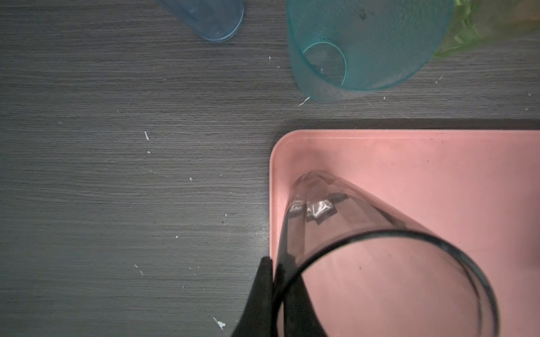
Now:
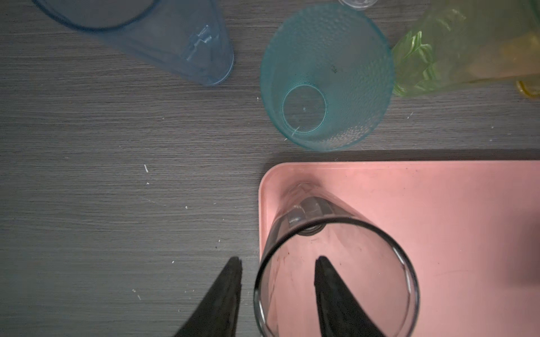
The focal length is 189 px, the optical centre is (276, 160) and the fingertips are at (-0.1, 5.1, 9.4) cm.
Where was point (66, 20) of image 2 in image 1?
out of view
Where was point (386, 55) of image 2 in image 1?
out of view
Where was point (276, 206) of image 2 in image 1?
[288, 180]
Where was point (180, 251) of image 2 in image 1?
[184, 225]
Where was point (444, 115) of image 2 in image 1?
[476, 80]
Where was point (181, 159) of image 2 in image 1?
[185, 125]
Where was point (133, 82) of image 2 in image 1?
[130, 37]
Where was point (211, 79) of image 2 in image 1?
[220, 33]
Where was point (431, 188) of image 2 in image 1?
[457, 162]
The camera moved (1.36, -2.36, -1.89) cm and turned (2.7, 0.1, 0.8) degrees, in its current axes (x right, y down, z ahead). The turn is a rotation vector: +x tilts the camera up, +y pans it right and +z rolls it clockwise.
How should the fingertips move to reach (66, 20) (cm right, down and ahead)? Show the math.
Same point in image 1: out of view, so can't triangulate
Estimated depth ≈ 8.9 cm
Right of the camera ≈ -10.0 cm
Down from the camera ≈ -6.2 cm
Offset = (right, down, depth) − fingertips = (-10.0, -6.2, 8.9) − (-0.1, 5.1, 9.4) = (-9.9, -11.3, -0.5) cm
Is that point where the fingertips would close? no
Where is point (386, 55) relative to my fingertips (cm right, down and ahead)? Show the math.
Same point in image 1: out of view, so can't triangulate
Estimated depth ≈ 10.8 cm
Right of the camera ≈ 6.3 cm
Down from the camera ≈ -5.6 cm
Offset = (right, down, depth) − fingertips = (6.3, -5.6, 10.8) − (-0.1, 5.1, 9.4) = (6.4, -10.7, 1.4) cm
Is that point where the fingertips would close? no
